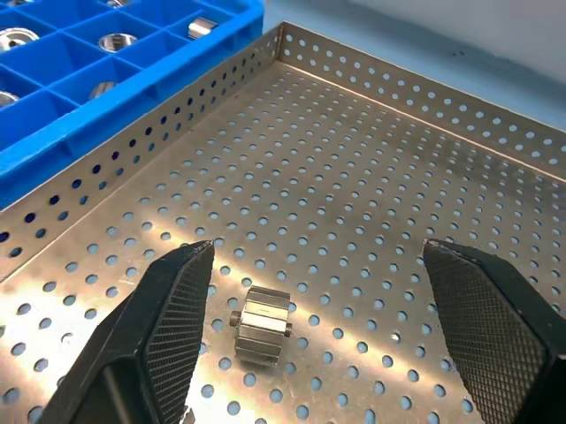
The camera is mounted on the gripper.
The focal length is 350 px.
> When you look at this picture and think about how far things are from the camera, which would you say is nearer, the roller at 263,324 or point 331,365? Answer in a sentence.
The roller at 263,324 sits closer.
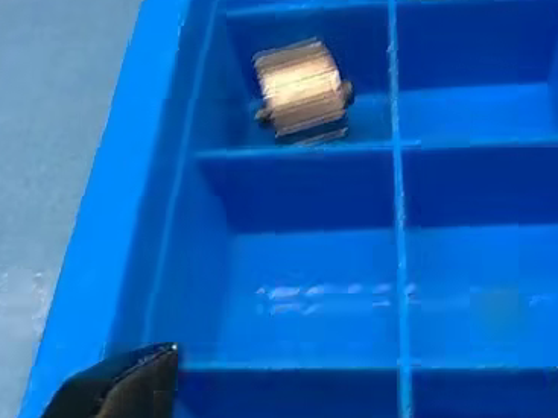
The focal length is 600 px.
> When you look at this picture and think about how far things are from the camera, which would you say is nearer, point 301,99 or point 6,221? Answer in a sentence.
Point 301,99 sits closer.
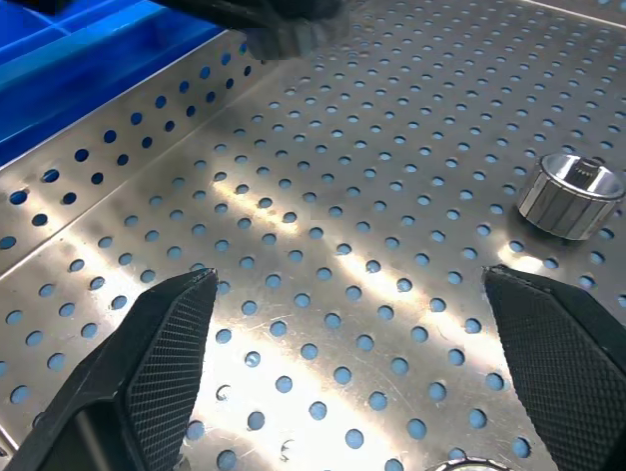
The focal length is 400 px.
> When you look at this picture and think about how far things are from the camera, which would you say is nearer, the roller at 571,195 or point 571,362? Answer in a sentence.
Point 571,362 sits closer.
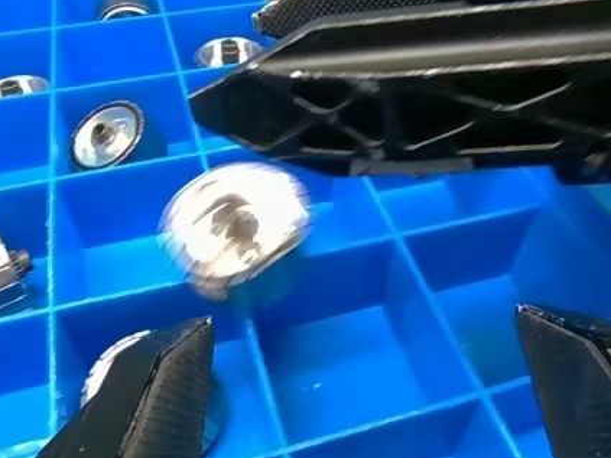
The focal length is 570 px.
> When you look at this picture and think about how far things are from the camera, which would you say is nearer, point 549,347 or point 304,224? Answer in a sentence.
Point 549,347 sits closer.
